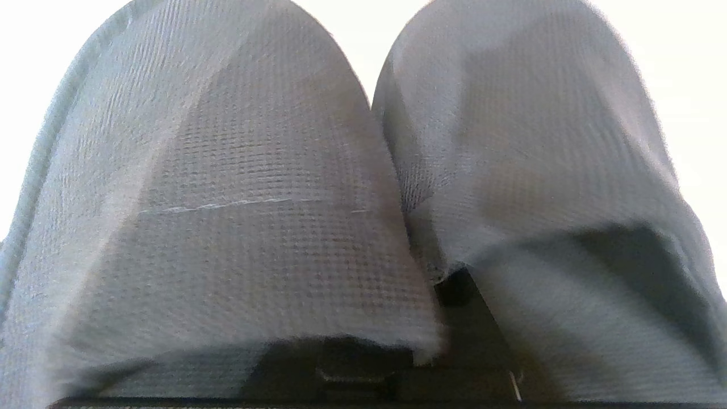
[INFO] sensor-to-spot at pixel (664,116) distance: 39 centimeters
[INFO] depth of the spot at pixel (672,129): 39 centimeters
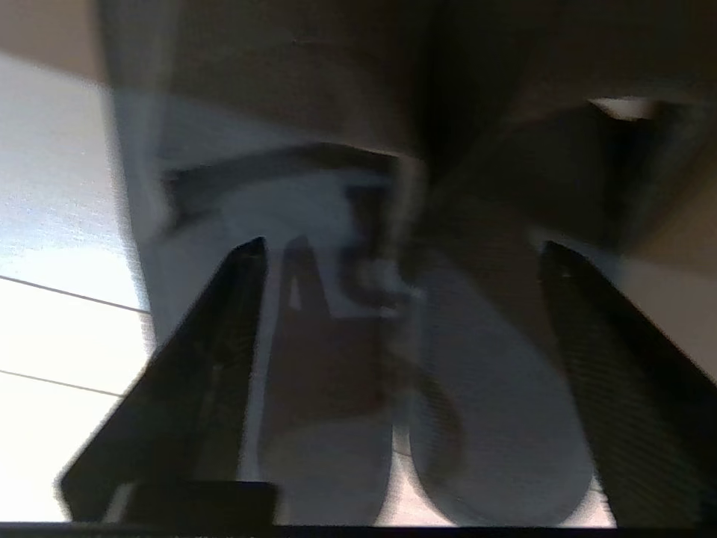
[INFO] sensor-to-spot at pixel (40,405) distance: 22 centimeters
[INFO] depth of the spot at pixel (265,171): 15 centimeters
